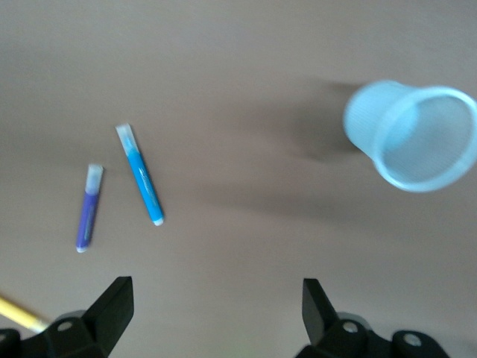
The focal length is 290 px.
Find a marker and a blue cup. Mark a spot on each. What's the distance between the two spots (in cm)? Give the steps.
Marker: at (124, 132), depth ≈ 33.4 cm
Blue cup: at (416, 132), depth ≈ 32.0 cm
Gap in the image plane ≈ 33.1 cm
Depth gap = 33.4 − 32.0 = 1.4 cm
Total distance = √(gap in the image plane² + depth gap²) = √(33.1² + 1.4²) = 33.1 cm
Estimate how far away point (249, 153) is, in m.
0.348
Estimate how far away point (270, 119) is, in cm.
33.1
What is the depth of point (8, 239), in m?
0.400
